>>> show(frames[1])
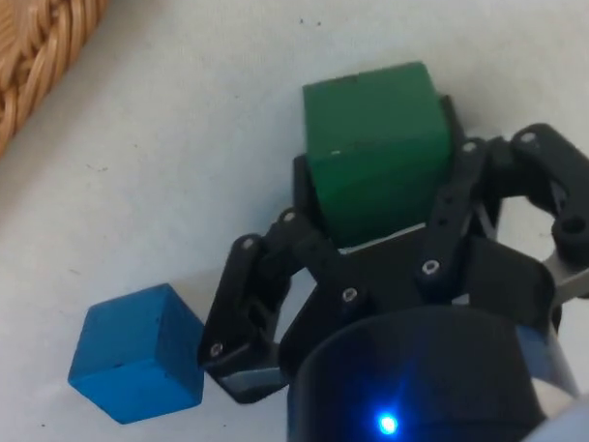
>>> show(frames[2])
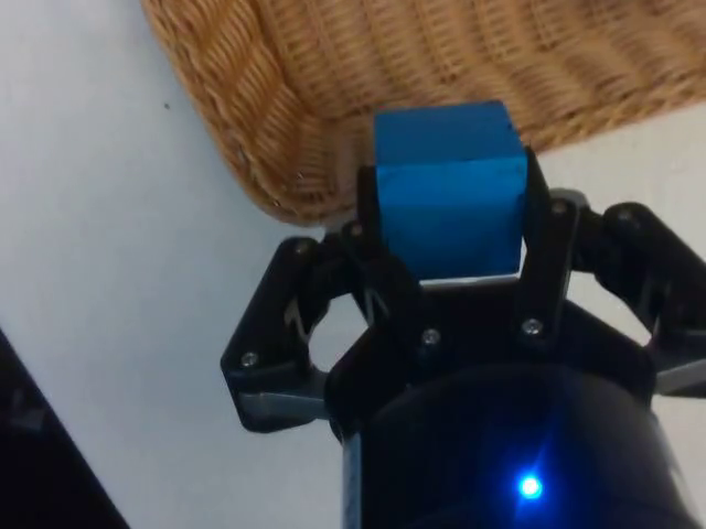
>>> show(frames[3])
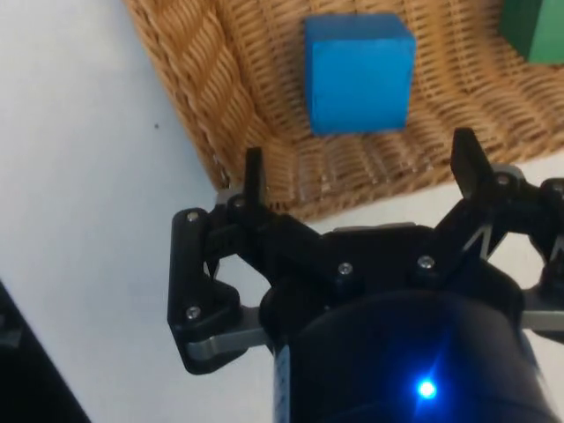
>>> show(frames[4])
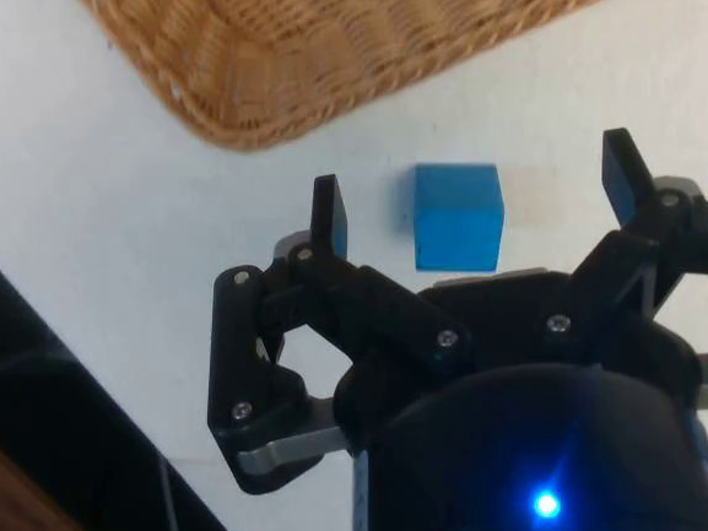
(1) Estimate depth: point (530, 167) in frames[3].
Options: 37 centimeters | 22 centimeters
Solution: 37 centimeters
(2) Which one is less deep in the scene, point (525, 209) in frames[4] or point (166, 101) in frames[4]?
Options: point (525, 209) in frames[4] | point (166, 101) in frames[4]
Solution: point (166, 101) in frames[4]
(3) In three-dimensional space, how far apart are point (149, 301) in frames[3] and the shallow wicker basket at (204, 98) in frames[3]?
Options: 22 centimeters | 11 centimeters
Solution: 22 centimeters
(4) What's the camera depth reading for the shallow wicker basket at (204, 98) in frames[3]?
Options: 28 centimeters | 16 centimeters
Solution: 28 centimeters
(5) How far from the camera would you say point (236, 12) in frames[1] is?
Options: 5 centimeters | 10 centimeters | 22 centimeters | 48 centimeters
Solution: 22 centimeters
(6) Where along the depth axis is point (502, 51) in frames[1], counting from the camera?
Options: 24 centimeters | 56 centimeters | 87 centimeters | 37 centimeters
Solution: 24 centimeters
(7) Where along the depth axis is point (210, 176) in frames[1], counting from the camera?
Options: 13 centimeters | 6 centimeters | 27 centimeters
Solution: 27 centimeters
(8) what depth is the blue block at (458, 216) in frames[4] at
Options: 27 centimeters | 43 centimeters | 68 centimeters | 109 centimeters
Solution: 43 centimeters
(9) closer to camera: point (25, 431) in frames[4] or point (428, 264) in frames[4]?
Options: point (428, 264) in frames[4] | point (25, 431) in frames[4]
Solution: point (428, 264) in frames[4]
